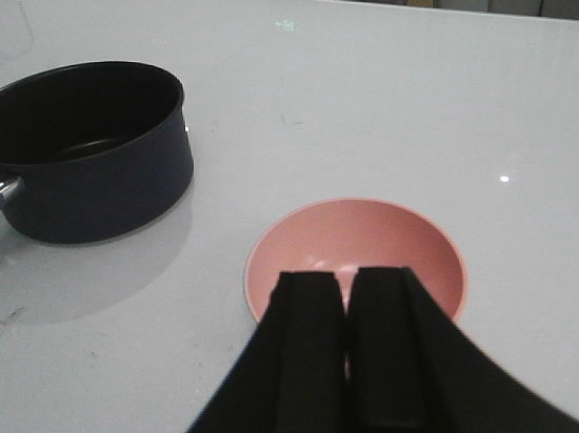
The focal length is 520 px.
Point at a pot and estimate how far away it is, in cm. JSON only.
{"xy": [97, 162], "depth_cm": 36.7}
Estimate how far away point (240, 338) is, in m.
0.34
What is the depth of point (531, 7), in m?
1.18
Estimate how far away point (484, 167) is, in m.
0.49
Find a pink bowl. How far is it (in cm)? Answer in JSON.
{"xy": [338, 235], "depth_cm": 37.1}
